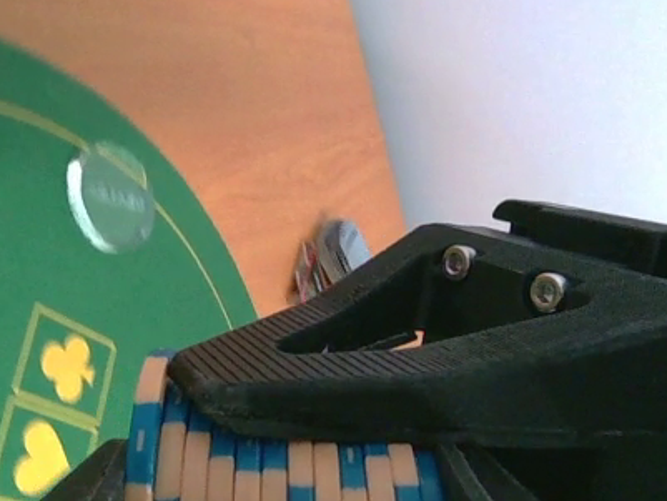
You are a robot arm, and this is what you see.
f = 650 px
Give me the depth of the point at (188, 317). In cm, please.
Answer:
It's 41.1cm away.
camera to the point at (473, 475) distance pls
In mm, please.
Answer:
The depth is 80mm.
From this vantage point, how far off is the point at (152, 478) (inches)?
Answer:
Its depth is about 3.1in.
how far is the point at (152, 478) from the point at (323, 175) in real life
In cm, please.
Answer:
roughly 58.0cm
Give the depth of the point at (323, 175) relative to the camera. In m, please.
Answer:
Estimated at 0.649m.
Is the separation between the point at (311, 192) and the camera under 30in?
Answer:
Yes
